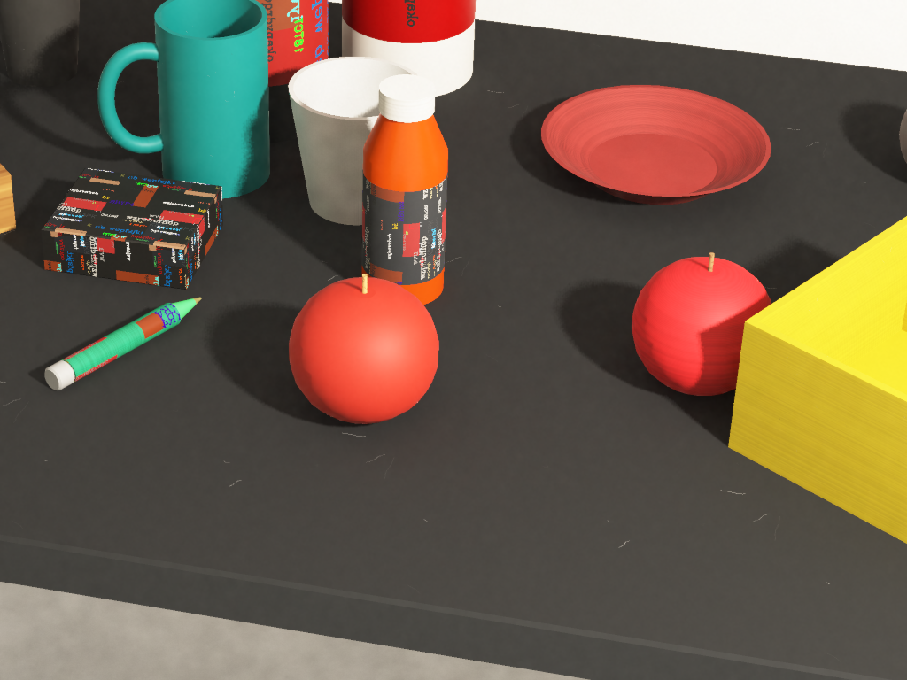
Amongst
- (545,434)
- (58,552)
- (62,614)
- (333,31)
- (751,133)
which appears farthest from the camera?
(62,614)

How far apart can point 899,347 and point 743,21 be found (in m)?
0.537

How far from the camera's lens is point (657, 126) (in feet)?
4.425

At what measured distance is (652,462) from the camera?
1.069m

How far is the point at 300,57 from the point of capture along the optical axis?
1305 mm

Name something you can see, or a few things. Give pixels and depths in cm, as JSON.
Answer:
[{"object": "bottle", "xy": [406, 189], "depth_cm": 113.6}, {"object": "box", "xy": [133, 228], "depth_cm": 118.6}]

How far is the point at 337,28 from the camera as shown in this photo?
4.806 ft

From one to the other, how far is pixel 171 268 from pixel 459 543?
0.269 m

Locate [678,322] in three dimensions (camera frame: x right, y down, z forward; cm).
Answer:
(11.5, -0.9, 107.8)

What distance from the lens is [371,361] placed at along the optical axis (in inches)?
41.09

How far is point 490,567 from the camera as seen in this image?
998 mm

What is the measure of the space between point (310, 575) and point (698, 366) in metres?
0.234

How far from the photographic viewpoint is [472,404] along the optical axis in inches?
43.53

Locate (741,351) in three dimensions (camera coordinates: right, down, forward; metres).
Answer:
(0.143, 0.006, 1.048)

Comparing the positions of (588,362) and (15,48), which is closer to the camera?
(588,362)

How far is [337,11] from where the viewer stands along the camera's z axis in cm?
148.7

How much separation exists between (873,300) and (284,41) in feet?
1.312
